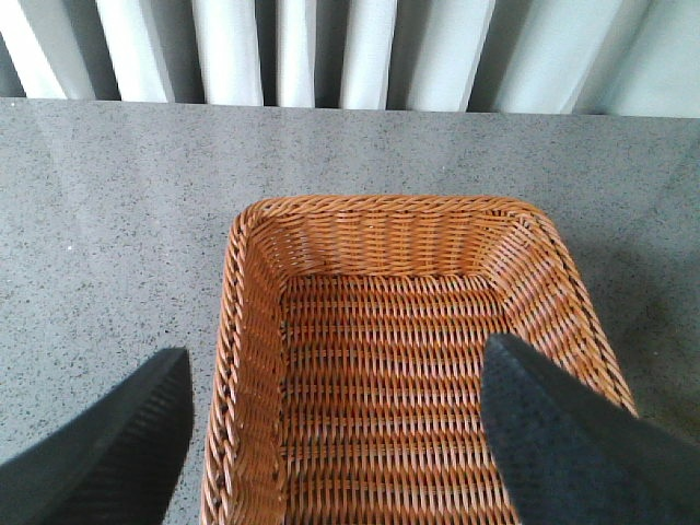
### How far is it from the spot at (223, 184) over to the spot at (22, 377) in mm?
228 millimeters

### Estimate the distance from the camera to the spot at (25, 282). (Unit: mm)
419 millimeters

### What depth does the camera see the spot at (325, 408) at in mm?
358 millimeters

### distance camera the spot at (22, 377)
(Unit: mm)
369 millimeters

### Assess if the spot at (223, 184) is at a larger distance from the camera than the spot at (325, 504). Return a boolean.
true

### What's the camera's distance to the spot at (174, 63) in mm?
567 millimeters

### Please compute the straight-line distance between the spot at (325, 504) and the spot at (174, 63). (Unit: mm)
454 millimeters

